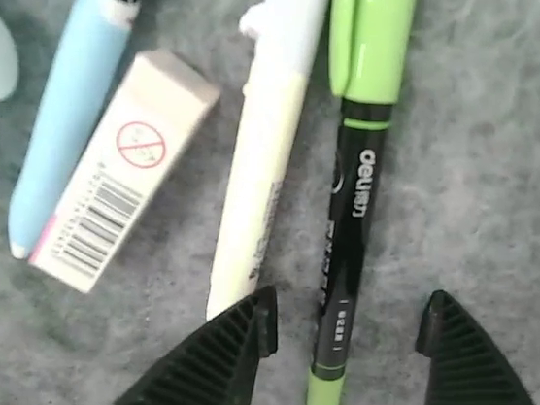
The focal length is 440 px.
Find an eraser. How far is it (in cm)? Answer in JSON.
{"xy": [117, 185], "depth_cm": 9.6}
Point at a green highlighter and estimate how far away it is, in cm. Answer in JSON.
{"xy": [347, 243], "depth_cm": 10.6}
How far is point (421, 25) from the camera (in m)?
0.09
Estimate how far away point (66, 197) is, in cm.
9.9
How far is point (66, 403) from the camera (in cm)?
14.4
